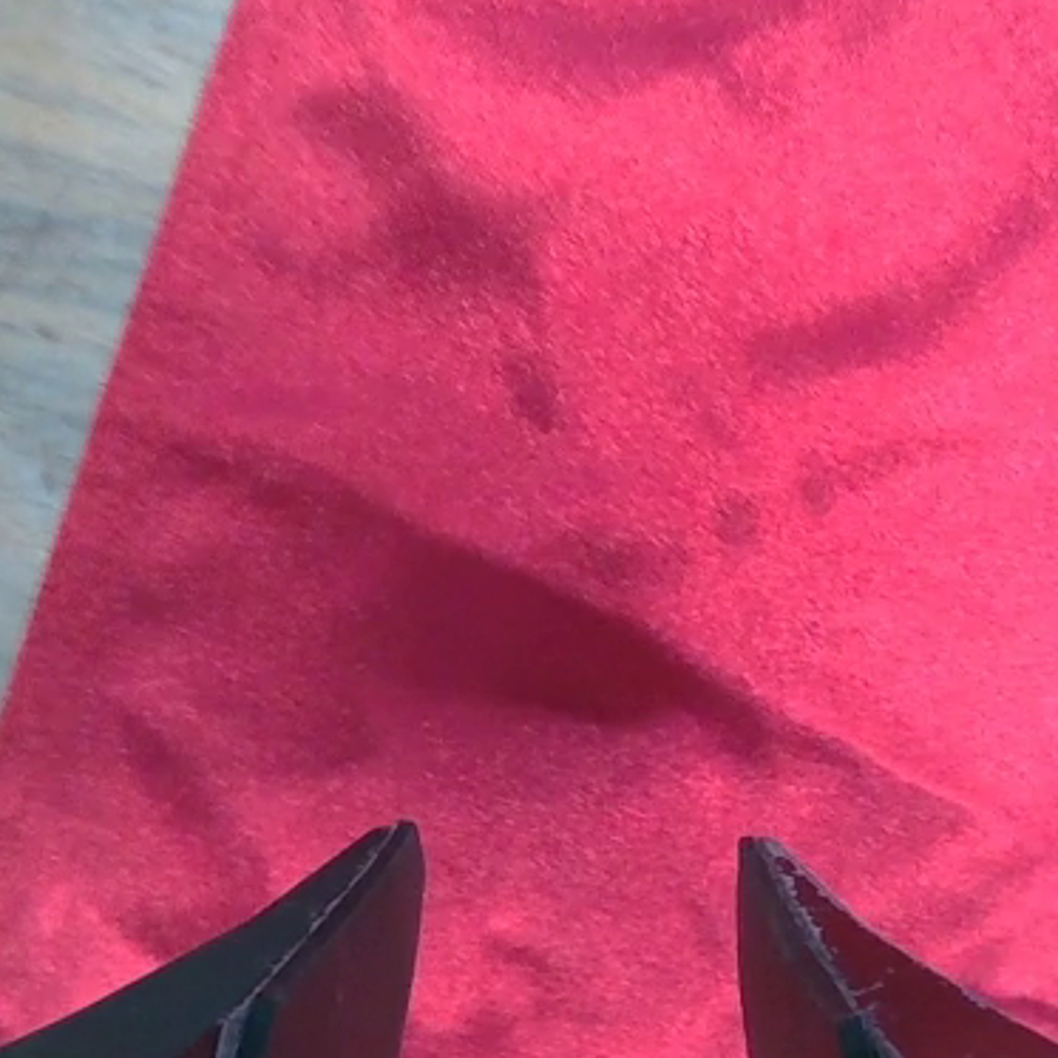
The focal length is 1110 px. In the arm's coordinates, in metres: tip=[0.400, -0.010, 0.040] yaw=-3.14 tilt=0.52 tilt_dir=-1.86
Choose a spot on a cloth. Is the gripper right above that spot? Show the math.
Cloth: pixel (931, 438)
Where the gripper would land: (555, 774)
Error right in the picture ≈ 0.056 m
Error up in the picture ≈ 0.052 m
Picture right, in the arm's axes = (cos(yaw), sin(yaw)) = (cos(-3.14), sin(-3.14)) = (-1.000, -0.002)
Picture up, in the arm's axes = (-sin(yaw), cos(yaw)) = (0.002, -1.000)
Move = error right · picture right + error up · picture up = 0.056 · (-1.000, -0.002) + 0.052 · (0.002, -1.000) = (-0.056, -0.052) m
New position = tip + move = (0.400, -0.010) + (-0.056, -0.052) = (0.344, -0.062) m
Length of the move = √((-0.056)² + (-0.052)²) = 0.076 m
Lined up (within 0.02 m)? 0.076 ≥ 0.02, so no
